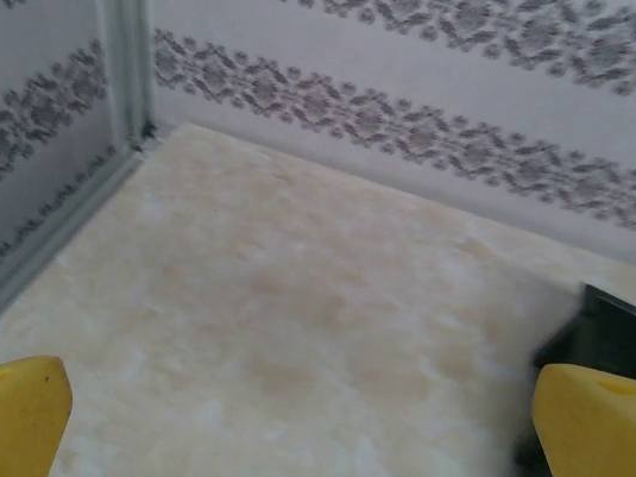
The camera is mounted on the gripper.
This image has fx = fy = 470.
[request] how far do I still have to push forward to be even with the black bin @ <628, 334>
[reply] 0.219 m
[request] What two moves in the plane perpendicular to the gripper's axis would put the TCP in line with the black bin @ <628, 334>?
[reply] 0.258 m to the right; 0.174 m down
